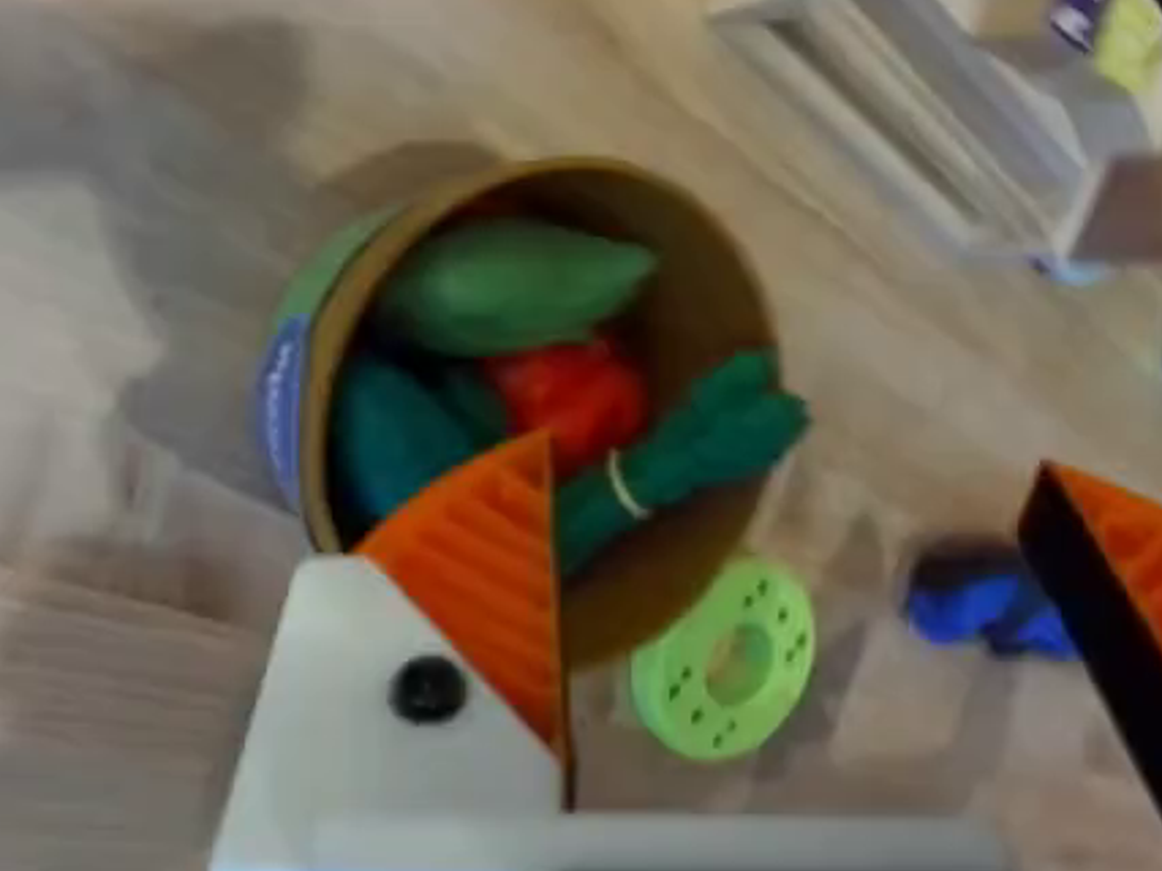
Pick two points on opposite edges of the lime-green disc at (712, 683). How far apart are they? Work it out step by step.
True size ≈ 8.8 cm
Endpoints: (660, 735), (806, 593)
Size in the image = sqrt((806 - 660)^2 + (735 - 593)^2) = 204 px
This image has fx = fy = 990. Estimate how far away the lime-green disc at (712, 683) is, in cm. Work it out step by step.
Depth = focal length * true size / size in the image = 990 * 8.8 / 204 = 42.7 cm
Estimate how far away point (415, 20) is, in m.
0.306
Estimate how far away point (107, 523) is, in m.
0.293
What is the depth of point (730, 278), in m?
0.276
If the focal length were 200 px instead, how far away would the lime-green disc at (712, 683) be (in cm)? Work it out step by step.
Depth = focal length * true size / size in the image = 200 * 8.8 / 204 = 8.6 cm
